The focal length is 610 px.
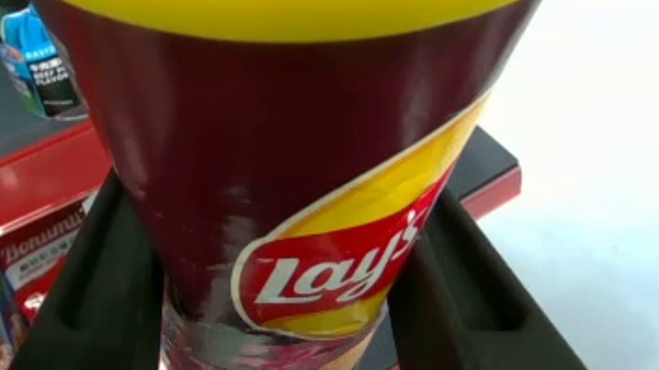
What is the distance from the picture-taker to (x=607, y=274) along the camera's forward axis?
142.7cm

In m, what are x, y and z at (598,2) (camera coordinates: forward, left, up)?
(1.885, -0.758, 0.525)

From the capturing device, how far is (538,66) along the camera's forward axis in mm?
1716

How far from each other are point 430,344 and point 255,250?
3.0cm

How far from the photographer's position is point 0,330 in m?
0.616

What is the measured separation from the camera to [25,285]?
650 mm

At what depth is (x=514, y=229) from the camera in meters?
1.439

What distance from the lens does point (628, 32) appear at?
6.021ft

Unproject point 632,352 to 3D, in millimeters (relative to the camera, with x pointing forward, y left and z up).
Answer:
(1349, -595, -336)

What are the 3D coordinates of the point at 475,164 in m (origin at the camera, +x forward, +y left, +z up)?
(0.869, -0.193, 0.028)

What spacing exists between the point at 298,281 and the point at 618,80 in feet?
6.044

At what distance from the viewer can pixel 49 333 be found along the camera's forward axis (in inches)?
2.86

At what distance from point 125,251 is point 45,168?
0.242 m

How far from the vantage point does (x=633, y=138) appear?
1641 millimetres

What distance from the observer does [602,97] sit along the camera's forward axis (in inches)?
66.76
